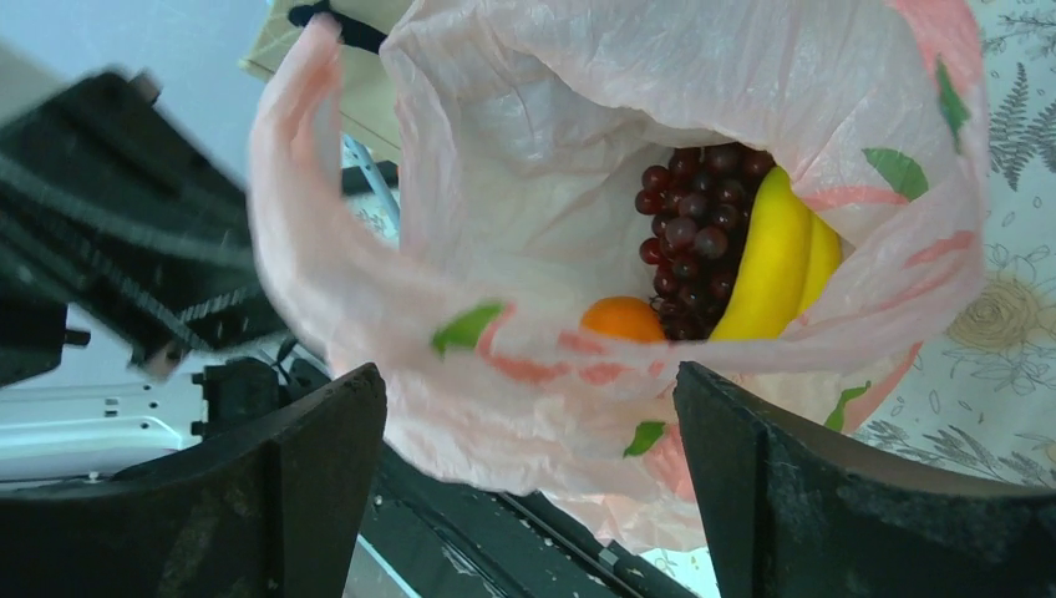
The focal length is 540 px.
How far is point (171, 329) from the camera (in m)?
0.204
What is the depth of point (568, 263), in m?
0.379
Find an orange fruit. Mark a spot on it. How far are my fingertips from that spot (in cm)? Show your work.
Where the fingertips would meet: pixel (530, 371), depth ≈ 14.9 cm
Orange fruit: pixel (620, 320), depth ≈ 35.3 cm
Forward = object depth - fingertip depth = 35.3 - 14.9 = 20.4 cm
Right of the fingertips ≈ 5.8 cm
Down from the fingertips ≈ -0.8 cm
Total distance = √(forward² + right² + down²) = √(20.4² + 5.8² + (-0.8)²) = 21.2 cm
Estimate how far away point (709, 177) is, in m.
0.364
